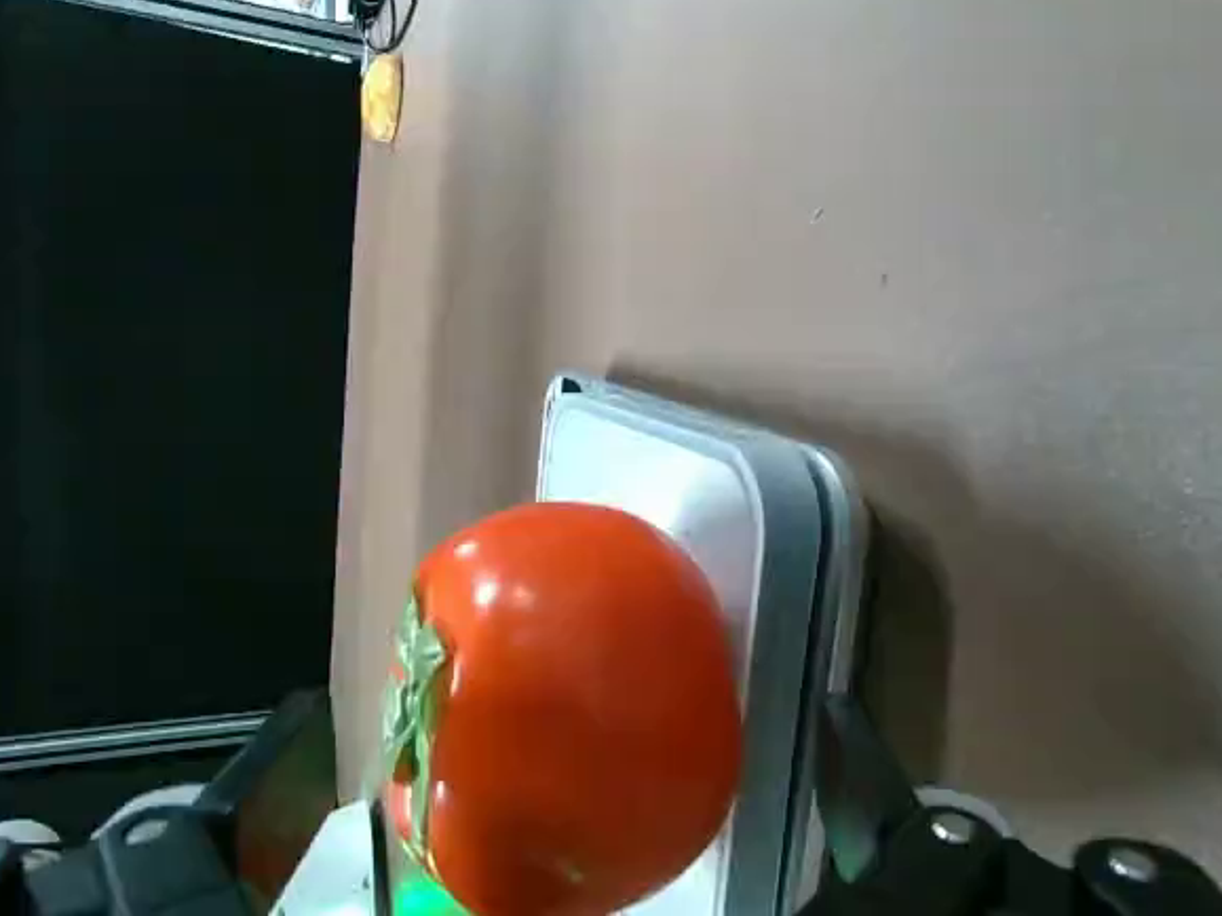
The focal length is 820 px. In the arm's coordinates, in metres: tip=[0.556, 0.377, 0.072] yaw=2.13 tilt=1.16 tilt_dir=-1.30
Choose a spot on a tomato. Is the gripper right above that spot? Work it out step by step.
Tomato: pixel (573, 777)
Where the gripper would land: (580, 699)
Error right in the picture ≈ 0.017 m
Error up in the picture ≈ -0.008 m
Picture right, in the arm's axes = (cos(yaw), sin(yaw)) = (cos(2.13), sin(2.13)) = (-0.531, 0.848)
Picture up, in the arm's axes = (-sin(yaw), cos(yaw)) = (-0.848, -0.531)
Move = error right × picture right + error up × picture up = 0.017 × (-0.531, 0.848) + (-0.008) × (-0.848, -0.531) = (-0.002, 0.019) m
Target = tip + move = (0.556, 0.377) + (-0.002, 0.019) = (0.554, 0.396) m
Distance to move = √((-0.002)² + 0.019²) = 0.019 m
Lined up (within 0.02 m)? 0.019 < 0.02, so yes
